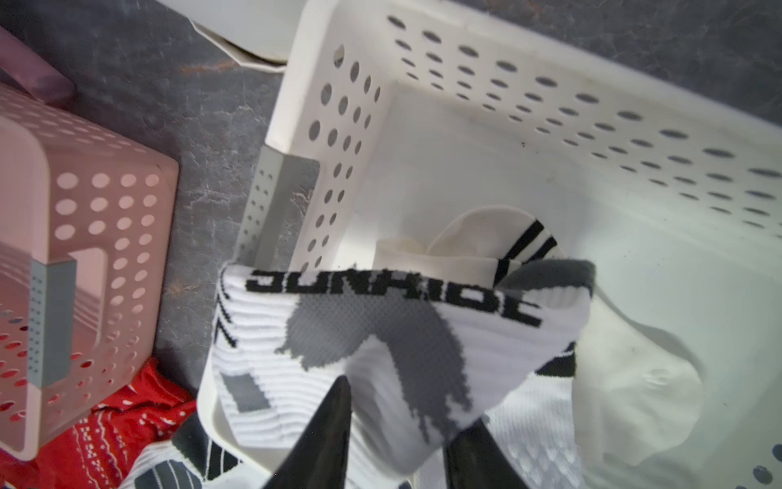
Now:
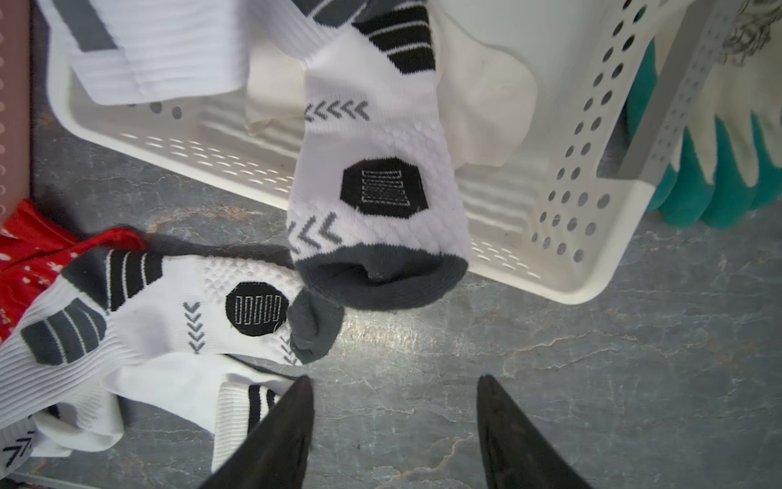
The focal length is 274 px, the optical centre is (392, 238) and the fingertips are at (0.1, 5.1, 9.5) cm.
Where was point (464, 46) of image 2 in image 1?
[610, 323]
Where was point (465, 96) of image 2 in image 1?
[604, 380]
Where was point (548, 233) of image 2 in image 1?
out of view
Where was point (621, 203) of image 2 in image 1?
out of view
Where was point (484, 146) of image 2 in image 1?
[621, 443]
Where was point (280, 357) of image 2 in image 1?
out of view
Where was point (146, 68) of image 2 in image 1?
[293, 420]
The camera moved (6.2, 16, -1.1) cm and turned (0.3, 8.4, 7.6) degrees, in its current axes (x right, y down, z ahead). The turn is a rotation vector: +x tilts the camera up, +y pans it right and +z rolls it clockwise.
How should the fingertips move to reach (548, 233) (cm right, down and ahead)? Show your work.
In image 1: out of view, so can't triangulate
Depth ≈ 17.9 cm
Right of the camera = (x - centre x) × depth / focal length = (548 - 392) × 17.9 / 274 = 10.2 cm
Down from the camera = (y - centre y) × depth / focal length = (233 - 238) × 17.9 / 274 = -0.3 cm
From the fingertips = (right, down, depth) - fingertips = (10.2, -0.3, 17.9) - (0.1, 5.1, 9.5) = (10.1, -5.4, 8.4) cm
If I closed now, would that point be between the fingertips? no
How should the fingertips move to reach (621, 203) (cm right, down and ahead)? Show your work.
In image 1: out of view, so can't triangulate
Depth ≈ 13.3 cm
Right of the camera ≈ 11.1 cm
Down from the camera ≈ -1.5 cm
From the fingertips = (right, down, depth) - fingertips = (11.1, -1.5, 13.3) - (0.1, 5.1, 9.5) = (11.0, -6.6, 3.8) cm
If I closed now, would that point be between the fingertips? no
